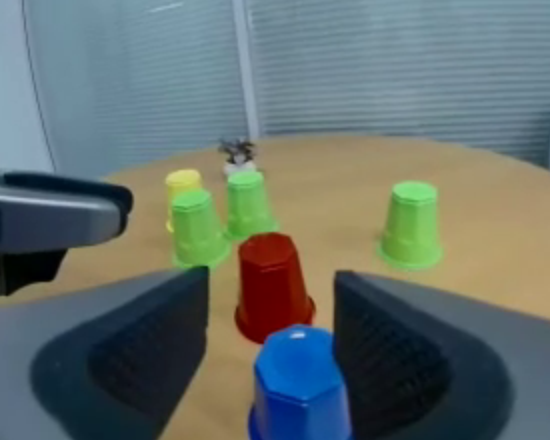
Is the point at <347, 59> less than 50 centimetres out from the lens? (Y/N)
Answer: N
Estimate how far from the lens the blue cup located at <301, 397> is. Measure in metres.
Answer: 0.148
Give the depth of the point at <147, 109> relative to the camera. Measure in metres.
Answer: 0.964
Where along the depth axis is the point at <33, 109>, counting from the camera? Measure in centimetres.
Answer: 110.3
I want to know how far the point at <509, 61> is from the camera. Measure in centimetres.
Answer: 60.5
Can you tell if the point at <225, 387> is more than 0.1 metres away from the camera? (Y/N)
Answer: Y
